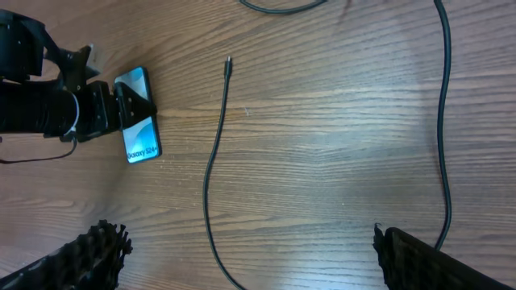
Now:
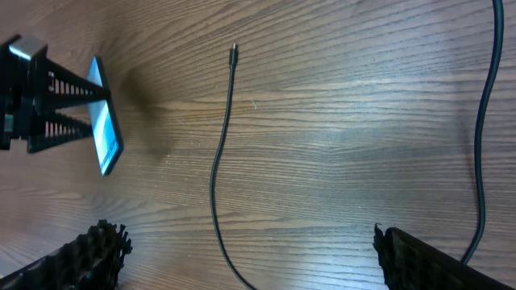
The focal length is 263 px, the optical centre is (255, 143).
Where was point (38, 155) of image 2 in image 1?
[31, 164]
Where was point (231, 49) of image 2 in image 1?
[226, 61]
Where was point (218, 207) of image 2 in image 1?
[211, 209]
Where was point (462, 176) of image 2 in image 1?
[430, 172]
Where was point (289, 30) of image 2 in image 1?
[279, 45]
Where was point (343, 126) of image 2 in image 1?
[326, 129]
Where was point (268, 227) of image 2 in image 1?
[258, 227]
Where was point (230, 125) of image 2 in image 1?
[224, 130]
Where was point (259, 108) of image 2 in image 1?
[251, 114]
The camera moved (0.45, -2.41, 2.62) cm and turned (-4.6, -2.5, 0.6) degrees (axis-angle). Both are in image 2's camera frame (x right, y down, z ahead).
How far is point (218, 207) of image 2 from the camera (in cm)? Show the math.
Same point in image 1: (211, 209)
Lens distortion: small
Without the rotation = (211, 209) rotated by (4.6, 2.5, -0.6) degrees = (224, 187)
Parallax in y = 187 − 207 = -20 px
Pixels from centre = 187 − 143 = 44 px
Depth = (focal length × move down − pixels from centre × move ahead) ÷ parallax = (263 × (-2.41) − 44 × 2.62) ÷ (-20) = (-633.83 − 115.28) ÷ (-20) = -749.11 ÷ (-20) = 37.5 cm
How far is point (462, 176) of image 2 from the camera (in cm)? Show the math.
Same point in image 1: (430, 172)
Lens distortion: small
Without the rotation = (430, 172) rotated by (4.6, 2.5, -0.6) degrees = (446, 149)
Parallax in y = 149 − 176 = -27 px
Pixels from centre = 149 − 143 = 6 px
Depth = (focal length × move down − pixels from centre × move ahead) ÷ parallax = (263 × (-2.41) − 6 × 2.62) ÷ (-27) = (-633.83 − 15.72) ÷ (-27) = -649.55 ÷ (-27) = 24.1 cm
